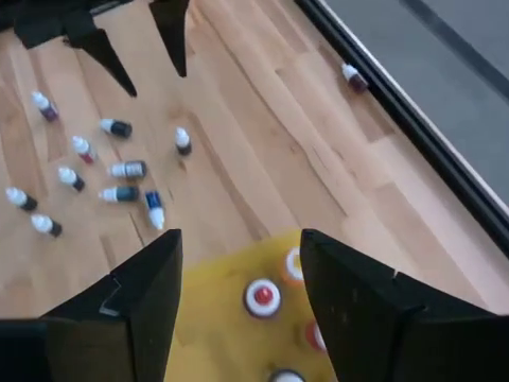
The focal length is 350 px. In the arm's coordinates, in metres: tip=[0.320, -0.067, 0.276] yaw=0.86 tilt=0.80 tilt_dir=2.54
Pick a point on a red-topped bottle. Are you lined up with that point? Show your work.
Red-topped bottle: pixel (261, 295)
Spot straight below the gripper: (255, 309)
Error right in the image ≈ 0.005 m
Error up in the image ≈ 0.011 m
Image right, in the arm's axes = (cos(yaw), sin(yaw)) = (cos(0.86), sin(0.86)) = (0.652, 0.758)
Image up, in the arm's axes = (-sin(yaw), cos(yaw)) = (-0.758, 0.652)
Move = error right × image right + error up × image up = 0.005 × (0.652, 0.758) + 0.011 × (-0.758, 0.652) = (-0.005, 0.011) m
Target = tip + move = (0.320, -0.067) + (-0.005, 0.011) = (0.315, -0.056) m
Length of the move = √((-0.005)² + 0.011²) = 0.012 m
Lined up (within 0.02 m)? 0.012 < 0.02, so yes
